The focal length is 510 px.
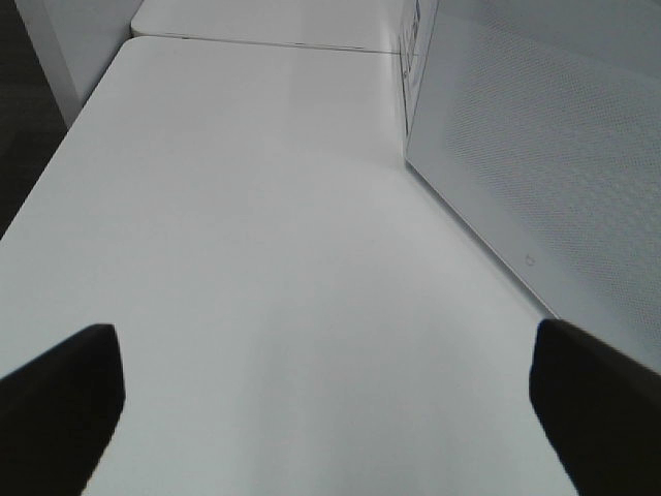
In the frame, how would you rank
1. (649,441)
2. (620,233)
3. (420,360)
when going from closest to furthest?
(649,441)
(620,233)
(420,360)

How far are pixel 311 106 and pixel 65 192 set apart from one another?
0.876 ft

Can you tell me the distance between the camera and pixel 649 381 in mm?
90

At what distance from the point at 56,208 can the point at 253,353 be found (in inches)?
9.10

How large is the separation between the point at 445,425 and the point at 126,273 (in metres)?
0.263

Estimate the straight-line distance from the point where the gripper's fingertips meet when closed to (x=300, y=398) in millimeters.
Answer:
237

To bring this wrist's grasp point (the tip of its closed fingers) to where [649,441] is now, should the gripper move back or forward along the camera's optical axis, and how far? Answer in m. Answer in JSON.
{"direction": "back", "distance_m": 0.038}

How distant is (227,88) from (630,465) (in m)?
0.571

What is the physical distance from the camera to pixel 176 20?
0.708 m

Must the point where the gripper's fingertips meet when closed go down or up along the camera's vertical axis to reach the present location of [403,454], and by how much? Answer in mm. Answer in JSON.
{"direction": "down", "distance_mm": 111}

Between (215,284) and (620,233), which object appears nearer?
(620,233)

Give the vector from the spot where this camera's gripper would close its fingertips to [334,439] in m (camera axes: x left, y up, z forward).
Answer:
(-0.004, -0.103, 0.203)

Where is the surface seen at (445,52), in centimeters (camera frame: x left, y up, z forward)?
(-9.6, 14.1, 41.8)

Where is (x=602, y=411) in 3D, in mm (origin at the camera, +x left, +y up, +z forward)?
(-51, -34, 95)

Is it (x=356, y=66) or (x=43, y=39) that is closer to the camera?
(x=43, y=39)

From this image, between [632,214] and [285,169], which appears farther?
[285,169]

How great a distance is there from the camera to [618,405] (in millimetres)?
91

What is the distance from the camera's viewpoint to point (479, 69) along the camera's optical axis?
38.7 centimetres

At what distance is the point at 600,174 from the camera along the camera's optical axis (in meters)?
0.315

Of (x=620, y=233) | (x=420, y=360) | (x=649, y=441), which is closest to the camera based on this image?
(x=649, y=441)

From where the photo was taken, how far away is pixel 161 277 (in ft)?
1.324

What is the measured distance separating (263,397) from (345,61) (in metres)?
0.447

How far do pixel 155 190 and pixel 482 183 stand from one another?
292mm

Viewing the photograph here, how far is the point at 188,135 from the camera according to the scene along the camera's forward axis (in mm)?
533

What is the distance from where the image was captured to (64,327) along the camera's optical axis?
1.207 feet

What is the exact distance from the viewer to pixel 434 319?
15.40 inches

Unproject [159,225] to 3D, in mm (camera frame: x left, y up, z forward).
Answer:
(146, 0, 442)
